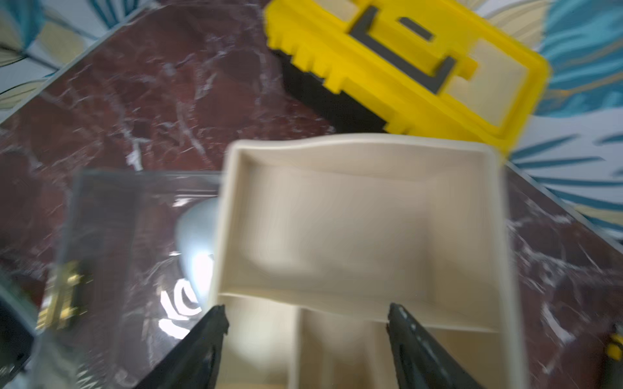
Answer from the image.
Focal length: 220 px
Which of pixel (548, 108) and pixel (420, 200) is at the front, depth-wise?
pixel (420, 200)
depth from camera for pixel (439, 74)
26.3 centimetres
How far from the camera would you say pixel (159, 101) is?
42.4 centimetres
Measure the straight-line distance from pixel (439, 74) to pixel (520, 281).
38.7 centimetres
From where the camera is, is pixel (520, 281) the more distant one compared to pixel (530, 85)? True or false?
true
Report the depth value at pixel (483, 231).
11.8 centimetres
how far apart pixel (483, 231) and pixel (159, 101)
52.2 centimetres
